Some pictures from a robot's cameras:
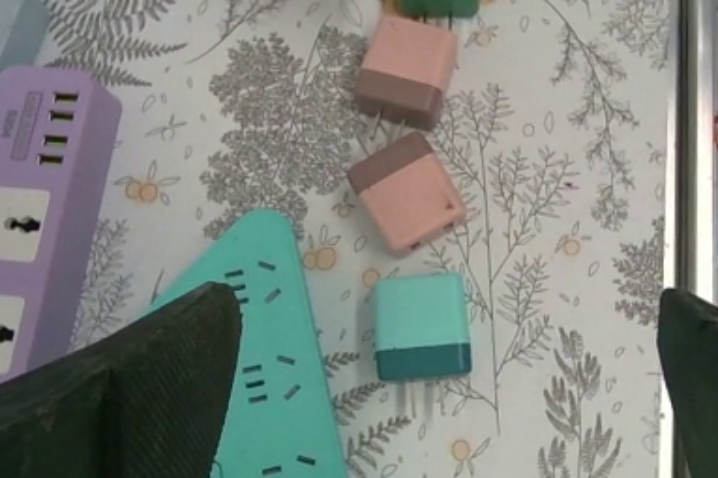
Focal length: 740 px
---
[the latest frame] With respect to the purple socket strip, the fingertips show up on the right side of the frame.
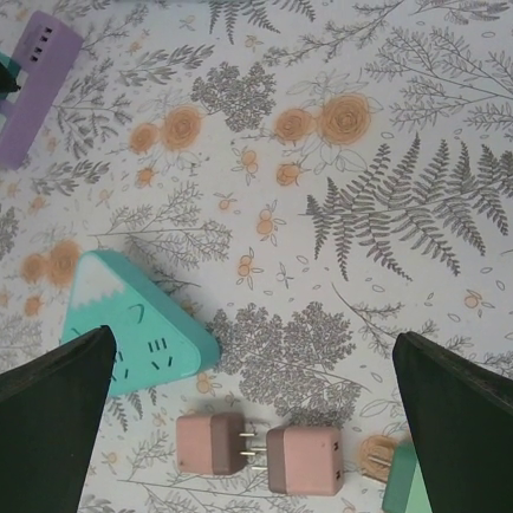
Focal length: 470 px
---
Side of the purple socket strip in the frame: left.
